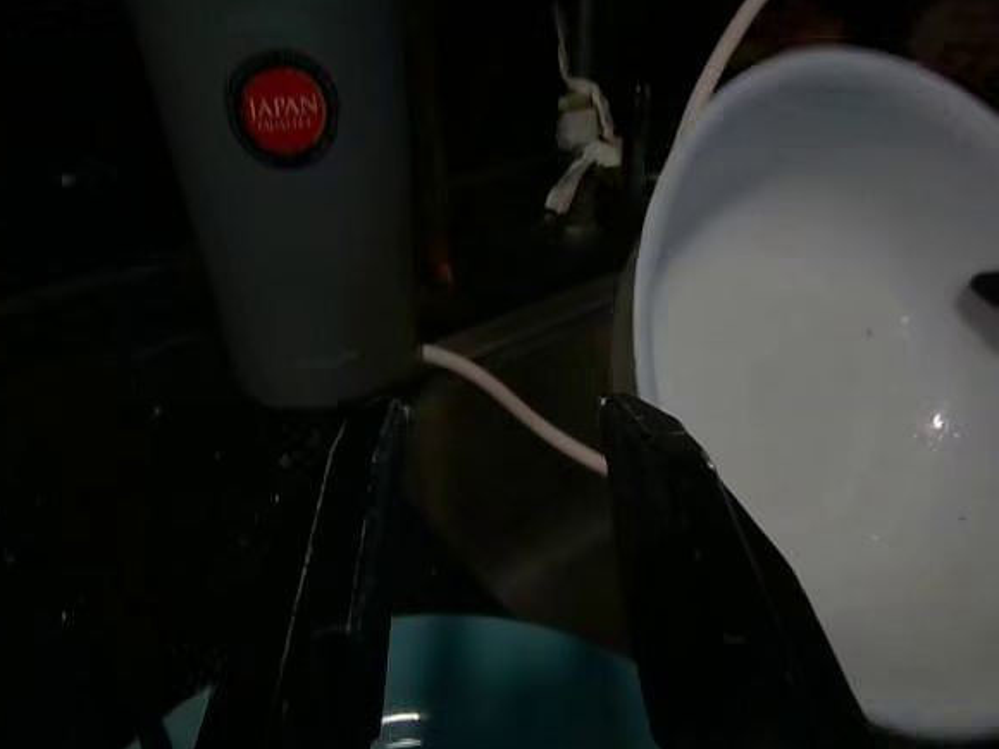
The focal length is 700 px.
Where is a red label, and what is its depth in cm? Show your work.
Position in the image: (285, 116)
Edge pixels: (273, 67), (294, 154)
Span in pixels = sqrt((294 - 273)^2 + (154 - 67)^2) = 89 px
Real span ≈ 3.6 cm
Depth = focal length * real span / span in pixels = 700 * 3.6 / 89 = 28.3 cm
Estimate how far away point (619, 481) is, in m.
0.095
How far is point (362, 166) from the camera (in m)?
0.329
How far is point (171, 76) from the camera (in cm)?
29.8
